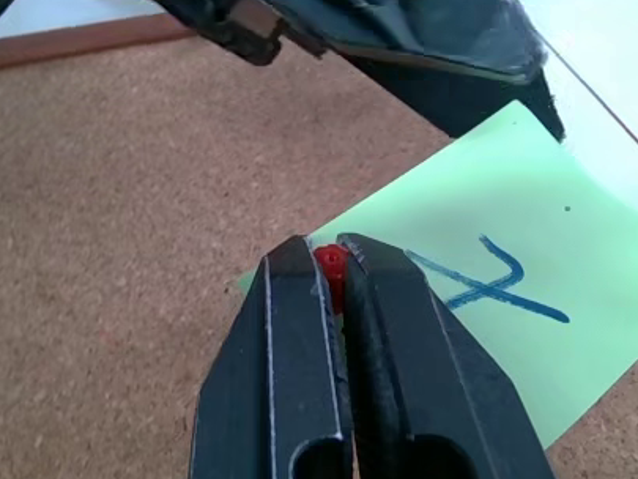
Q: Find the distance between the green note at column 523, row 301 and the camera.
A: Close to 108 mm.
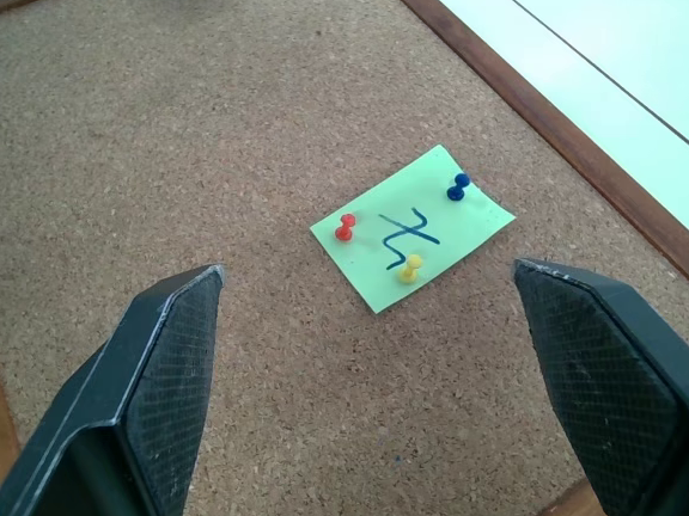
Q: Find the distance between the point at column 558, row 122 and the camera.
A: Close to 238 mm.
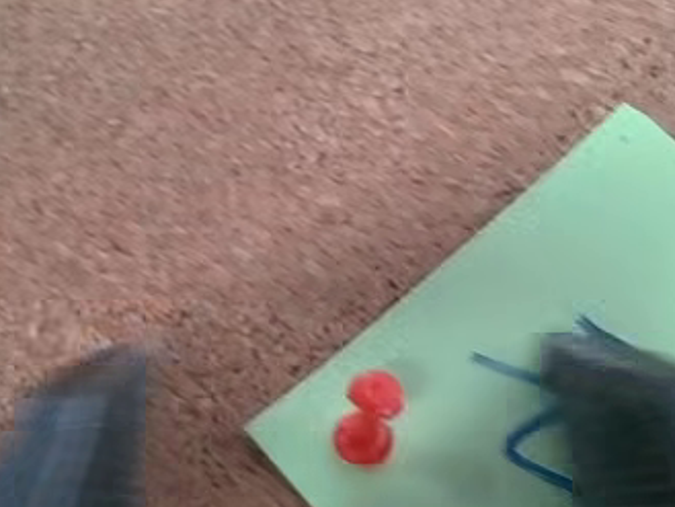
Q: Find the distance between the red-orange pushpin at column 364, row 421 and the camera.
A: Close to 101 mm.
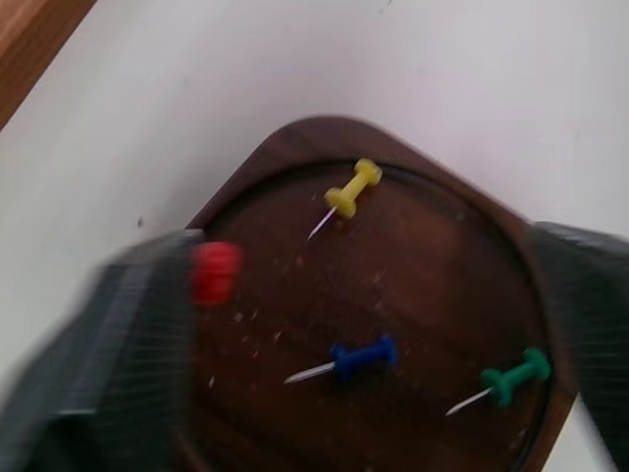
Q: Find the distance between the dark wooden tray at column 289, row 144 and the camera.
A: Close to 147 mm.
